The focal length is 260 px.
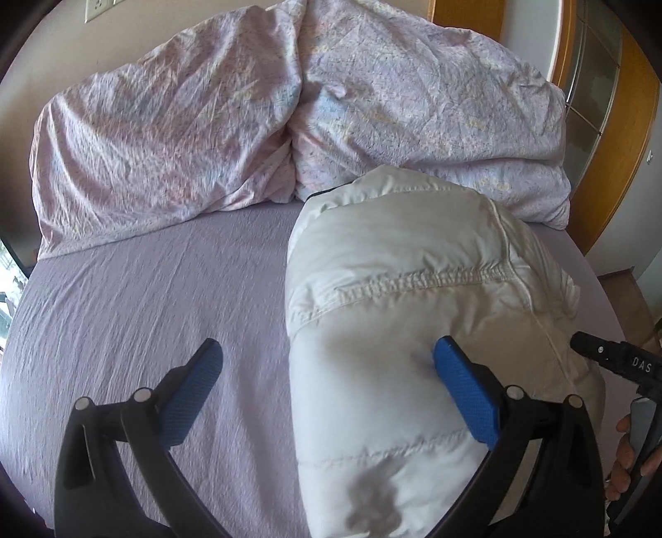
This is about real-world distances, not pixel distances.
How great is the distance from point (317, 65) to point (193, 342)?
0.368 meters

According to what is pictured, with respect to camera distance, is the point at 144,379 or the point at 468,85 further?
the point at 468,85

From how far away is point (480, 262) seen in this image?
0.124 metres

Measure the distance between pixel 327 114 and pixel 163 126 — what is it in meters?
0.218

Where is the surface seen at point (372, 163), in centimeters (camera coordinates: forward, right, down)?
(31.9, 5.8, -14.4)

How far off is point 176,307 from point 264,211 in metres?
0.178

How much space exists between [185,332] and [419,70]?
42.0 centimetres

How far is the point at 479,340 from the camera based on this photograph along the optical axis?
0.102m

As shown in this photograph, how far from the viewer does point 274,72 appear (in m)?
0.260

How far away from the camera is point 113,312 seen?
0.719 feet

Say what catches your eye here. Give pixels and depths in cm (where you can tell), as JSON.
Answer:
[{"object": "bed", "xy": [145, 315], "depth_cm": 22.5}, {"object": "crumpled floral duvet", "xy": [207, 137], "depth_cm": 26.2}, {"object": "jacket", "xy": [414, 315]}]

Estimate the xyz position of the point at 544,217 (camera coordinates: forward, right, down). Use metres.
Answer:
(0.359, 0.422, -0.104)

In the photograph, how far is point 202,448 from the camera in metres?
0.152

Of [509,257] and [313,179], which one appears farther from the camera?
[313,179]

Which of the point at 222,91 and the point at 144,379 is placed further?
the point at 222,91

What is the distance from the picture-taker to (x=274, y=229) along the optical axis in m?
0.320

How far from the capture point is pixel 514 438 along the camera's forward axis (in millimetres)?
43

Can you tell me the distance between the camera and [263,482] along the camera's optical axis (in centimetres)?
14.2
